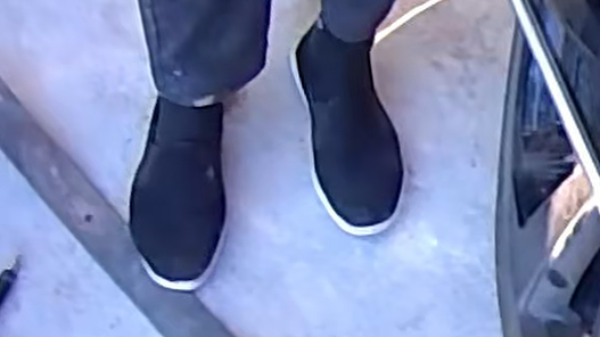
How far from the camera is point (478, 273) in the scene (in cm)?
91.9

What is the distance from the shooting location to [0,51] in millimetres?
1000

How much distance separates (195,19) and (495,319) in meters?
0.414

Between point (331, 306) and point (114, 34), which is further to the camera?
point (114, 34)

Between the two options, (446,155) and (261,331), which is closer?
(261,331)

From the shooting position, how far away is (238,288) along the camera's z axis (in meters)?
0.907

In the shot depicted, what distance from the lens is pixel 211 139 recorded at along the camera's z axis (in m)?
0.905

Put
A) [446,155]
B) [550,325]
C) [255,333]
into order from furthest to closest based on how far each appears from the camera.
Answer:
[446,155], [255,333], [550,325]

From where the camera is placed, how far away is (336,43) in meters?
0.908

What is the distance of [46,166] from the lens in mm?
938

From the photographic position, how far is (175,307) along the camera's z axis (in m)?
0.893

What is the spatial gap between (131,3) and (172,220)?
0.307 metres

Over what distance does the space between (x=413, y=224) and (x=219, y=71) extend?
0.266m

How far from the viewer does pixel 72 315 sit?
88.3cm

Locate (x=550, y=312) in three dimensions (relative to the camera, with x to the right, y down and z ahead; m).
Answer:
(0.214, 0.124, 0.782)

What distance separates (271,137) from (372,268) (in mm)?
182

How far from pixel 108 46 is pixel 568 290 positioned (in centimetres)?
56.7

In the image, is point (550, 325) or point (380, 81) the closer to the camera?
point (550, 325)

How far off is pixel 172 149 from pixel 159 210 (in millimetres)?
63

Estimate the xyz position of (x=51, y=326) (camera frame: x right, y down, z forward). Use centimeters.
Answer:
(-24.7, 15.7, 87.8)

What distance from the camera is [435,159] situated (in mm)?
973

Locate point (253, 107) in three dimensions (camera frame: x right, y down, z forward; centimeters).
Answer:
(-5.2, -6.8, 99.6)

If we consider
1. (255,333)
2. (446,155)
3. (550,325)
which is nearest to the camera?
(550,325)
